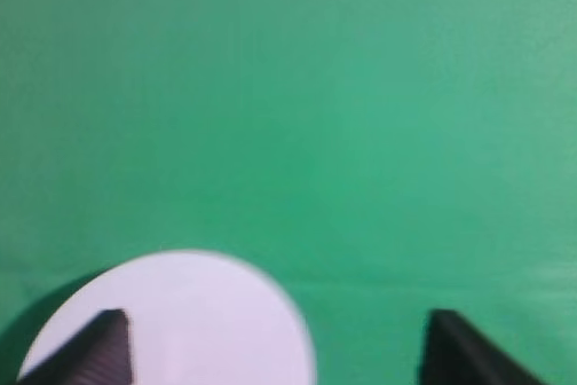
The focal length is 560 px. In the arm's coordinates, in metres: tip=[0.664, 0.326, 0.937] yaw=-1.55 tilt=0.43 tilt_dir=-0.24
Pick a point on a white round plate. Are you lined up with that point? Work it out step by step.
White round plate: at (223, 354)
Spot straight below the gripper: (245, 294)
Offset right in the image ≈ -0.009 m
Offset up in the image ≈ -0.025 m
Image right, in the arm's axes = (cos(yaw), sin(yaw)) = (cos(-1.55), sin(-1.55)) = (0.021, -1.000)
Image up, in the arm's axes = (-sin(yaw), cos(yaw)) = (1.000, 0.021)
Move = offset right · image right + offset up · image up = -0.009 · (0.021, -1.000) + (-0.025) · (1.000, 0.021) = (-0.025, 0.008) m
Goal = tip + move = (0.664, 0.326) + (-0.025, 0.008) = (0.639, 0.334) m
Length of the move = √((-0.025)² + 0.008²) = 0.026 m
Lined up (within 0.02 m)? 0.026 ≥ 0.02, so no
